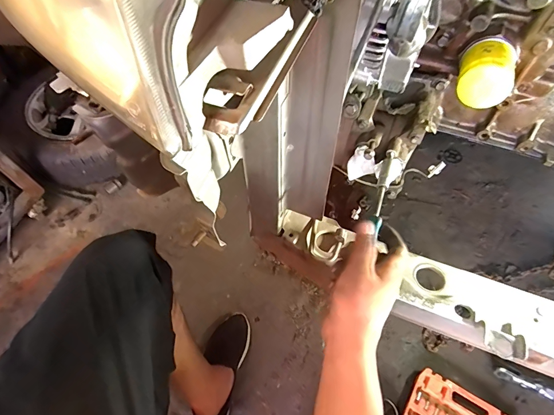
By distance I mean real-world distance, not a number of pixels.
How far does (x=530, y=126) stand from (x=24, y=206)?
132.6 centimetres

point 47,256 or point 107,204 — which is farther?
point 107,204

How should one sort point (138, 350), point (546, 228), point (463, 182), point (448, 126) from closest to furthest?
point (138, 350), point (448, 126), point (546, 228), point (463, 182)

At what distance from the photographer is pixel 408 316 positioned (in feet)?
1.631

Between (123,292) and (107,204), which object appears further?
(107,204)

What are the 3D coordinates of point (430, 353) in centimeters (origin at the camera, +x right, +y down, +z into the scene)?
(40.5, 38.5, 90.1)

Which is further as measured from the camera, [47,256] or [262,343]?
[47,256]

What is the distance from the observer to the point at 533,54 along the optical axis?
18.27 inches

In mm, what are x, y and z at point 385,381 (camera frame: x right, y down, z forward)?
(277, 445, 874)

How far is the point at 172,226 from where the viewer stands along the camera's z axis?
1198 mm

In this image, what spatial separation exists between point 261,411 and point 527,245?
945 mm

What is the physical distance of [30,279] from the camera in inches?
41.37

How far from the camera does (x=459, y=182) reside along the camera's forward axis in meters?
1.226

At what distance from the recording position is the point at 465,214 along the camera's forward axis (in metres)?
1.139

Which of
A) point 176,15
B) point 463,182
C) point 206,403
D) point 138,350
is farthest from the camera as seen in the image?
point 463,182

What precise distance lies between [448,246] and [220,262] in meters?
0.727

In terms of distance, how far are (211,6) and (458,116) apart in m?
0.510

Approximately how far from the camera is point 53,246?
1.102m

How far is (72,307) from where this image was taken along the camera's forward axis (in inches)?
19.50

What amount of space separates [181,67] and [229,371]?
2.681 ft

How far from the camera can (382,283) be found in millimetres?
351

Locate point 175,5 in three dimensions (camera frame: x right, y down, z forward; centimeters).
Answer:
(-5.5, -11.0, 18.7)
